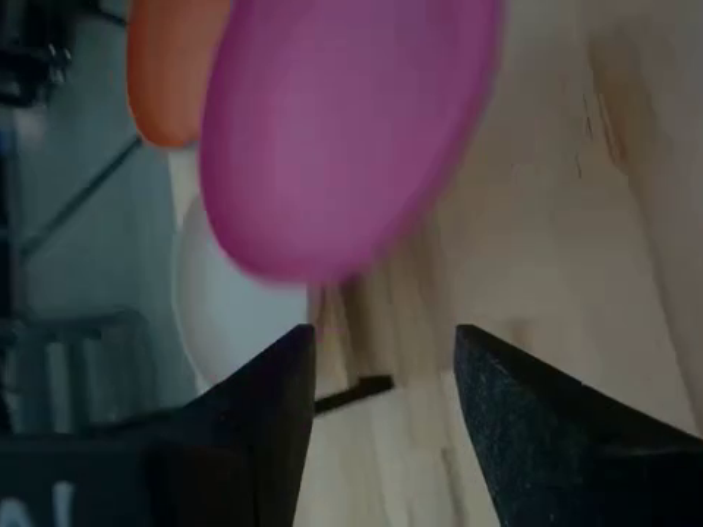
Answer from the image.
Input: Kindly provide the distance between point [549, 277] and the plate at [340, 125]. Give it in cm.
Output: About 14.2 cm.
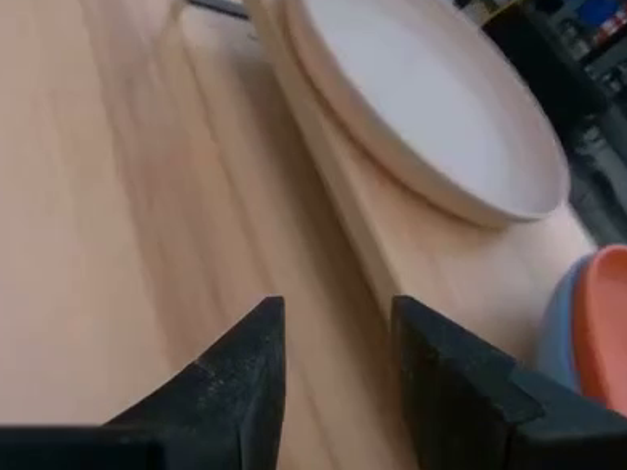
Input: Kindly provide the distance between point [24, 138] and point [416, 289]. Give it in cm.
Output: About 15.2 cm.
